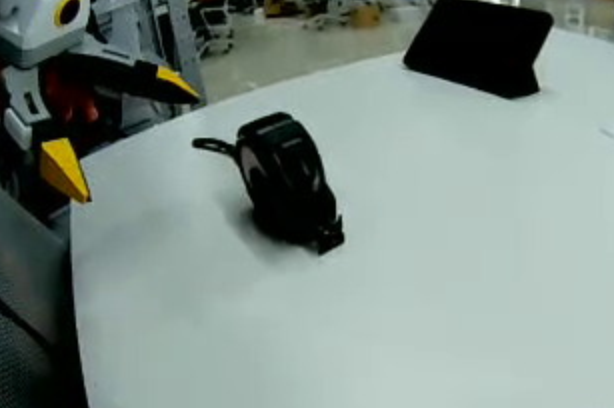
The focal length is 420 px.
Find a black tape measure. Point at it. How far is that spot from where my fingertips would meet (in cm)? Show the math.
Where the fingertips would meet: at (368, 407), depth ≈ 12.5 cm
Black tape measure: at (277, 155), depth ≈ 29.7 cm
Forward = object depth - fingertip depth = 29.7 - 12.5 = 17.2 cm
Right of the fingertips ≈ -6.0 cm
Down from the fingertips ≈ -10.4 cm
Distance = sqrt(forward^2 + right^2 + down^2) = sqrt(17.2^2 + (-6.0)^2 + (-10.4)^2) = 21.0 cm
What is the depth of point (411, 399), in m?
0.211
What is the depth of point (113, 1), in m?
0.902
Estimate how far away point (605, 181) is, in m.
0.363
